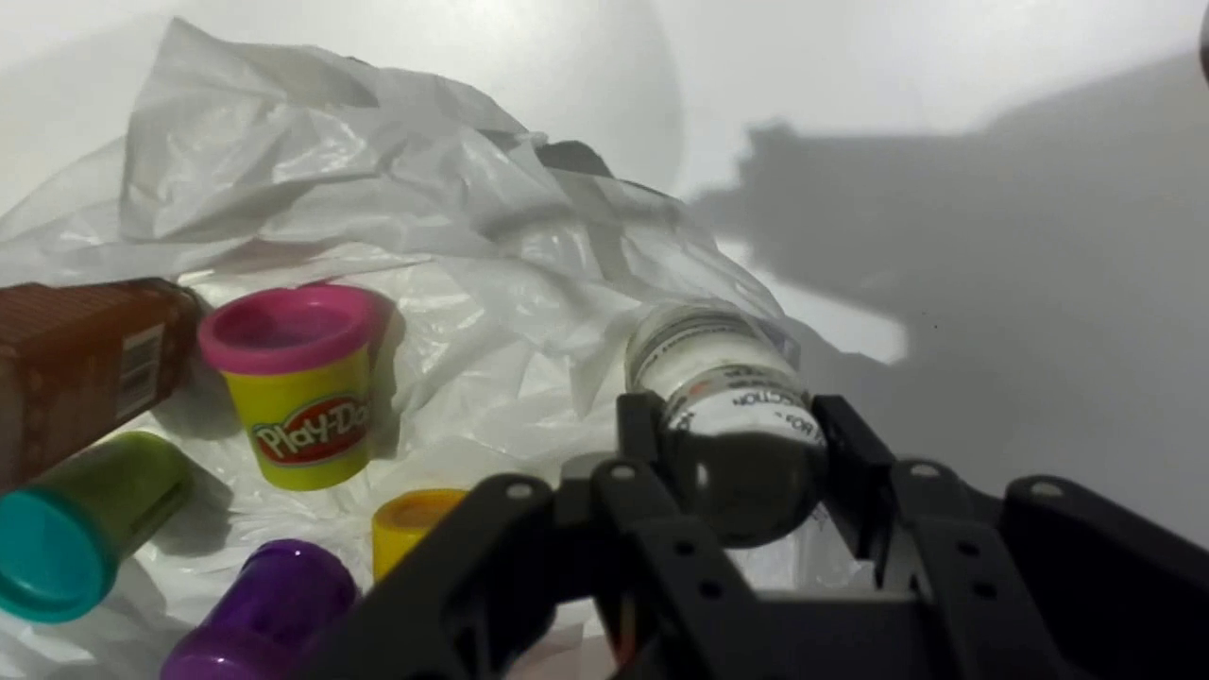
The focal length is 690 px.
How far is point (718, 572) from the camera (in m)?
0.092
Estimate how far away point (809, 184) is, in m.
0.214
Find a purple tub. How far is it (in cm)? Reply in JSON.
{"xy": [270, 613], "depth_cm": 25.0}
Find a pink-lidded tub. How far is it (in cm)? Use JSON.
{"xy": [293, 386], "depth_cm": 20.6}
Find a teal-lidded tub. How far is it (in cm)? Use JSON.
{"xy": [76, 537], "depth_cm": 22.0}
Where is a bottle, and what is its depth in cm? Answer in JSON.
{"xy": [741, 406], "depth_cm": 15.2}
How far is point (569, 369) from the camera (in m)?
0.231
